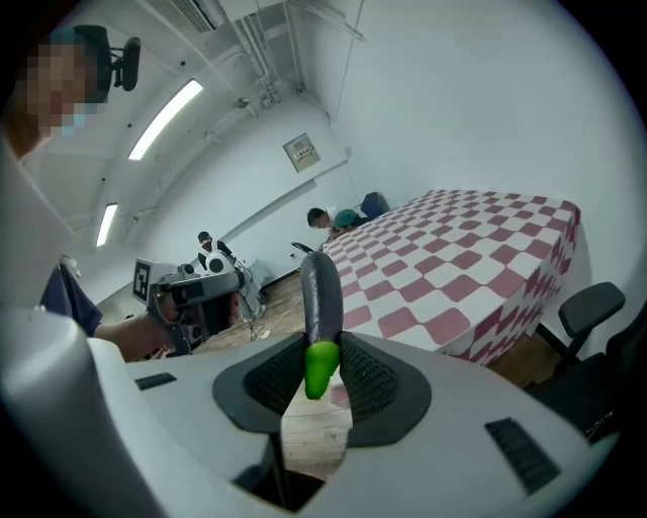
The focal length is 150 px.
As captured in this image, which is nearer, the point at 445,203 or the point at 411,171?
the point at 445,203

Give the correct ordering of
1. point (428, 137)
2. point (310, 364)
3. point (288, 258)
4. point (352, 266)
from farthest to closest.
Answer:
point (288, 258) > point (428, 137) > point (352, 266) > point (310, 364)

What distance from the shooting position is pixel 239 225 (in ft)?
9.123

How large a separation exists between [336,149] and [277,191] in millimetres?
1291

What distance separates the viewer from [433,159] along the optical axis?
2.718ft

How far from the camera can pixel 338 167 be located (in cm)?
246.6

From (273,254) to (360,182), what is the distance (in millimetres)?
2200

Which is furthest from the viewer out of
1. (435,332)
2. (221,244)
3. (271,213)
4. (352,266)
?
(271,213)

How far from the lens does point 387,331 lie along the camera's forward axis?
31.3 centimetres

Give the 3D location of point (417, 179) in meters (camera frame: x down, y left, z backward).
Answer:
(-0.682, -0.838, -1.142)

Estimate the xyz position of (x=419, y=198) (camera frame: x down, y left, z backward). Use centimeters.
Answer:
(-44.5, -74.5, -102.1)

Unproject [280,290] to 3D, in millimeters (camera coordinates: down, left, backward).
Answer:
(670, 815, -2852)

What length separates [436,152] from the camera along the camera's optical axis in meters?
0.761

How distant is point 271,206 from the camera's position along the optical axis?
9.029 ft

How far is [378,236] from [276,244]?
2535mm

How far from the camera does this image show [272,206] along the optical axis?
9.032 ft

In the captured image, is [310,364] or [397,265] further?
[397,265]

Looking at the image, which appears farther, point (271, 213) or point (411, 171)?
point (271, 213)

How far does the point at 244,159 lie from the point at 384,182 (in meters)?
2.449

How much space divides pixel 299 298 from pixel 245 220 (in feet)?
6.076

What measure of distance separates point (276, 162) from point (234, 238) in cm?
174.0

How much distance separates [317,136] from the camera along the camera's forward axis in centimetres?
225.2

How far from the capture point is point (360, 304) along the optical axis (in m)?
0.441
